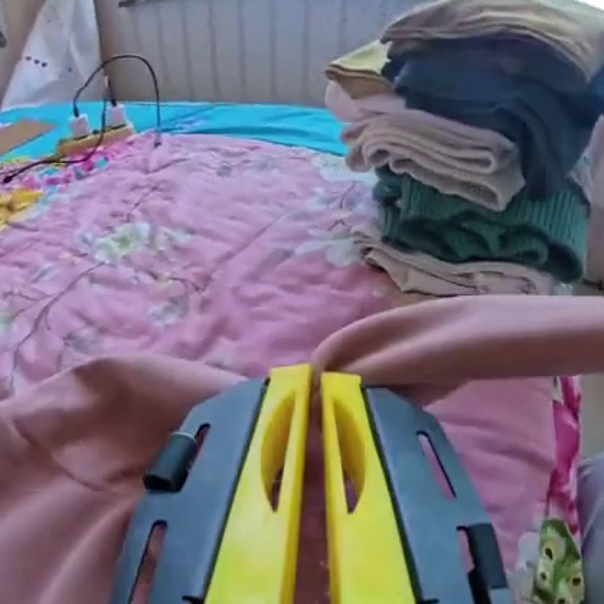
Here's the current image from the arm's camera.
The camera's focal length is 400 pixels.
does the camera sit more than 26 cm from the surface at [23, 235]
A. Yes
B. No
A
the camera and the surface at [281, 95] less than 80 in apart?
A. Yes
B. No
A
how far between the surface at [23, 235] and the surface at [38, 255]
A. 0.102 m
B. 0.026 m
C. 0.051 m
A
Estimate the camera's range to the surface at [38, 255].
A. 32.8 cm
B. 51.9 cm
B
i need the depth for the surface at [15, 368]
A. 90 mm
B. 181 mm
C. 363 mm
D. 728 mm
C
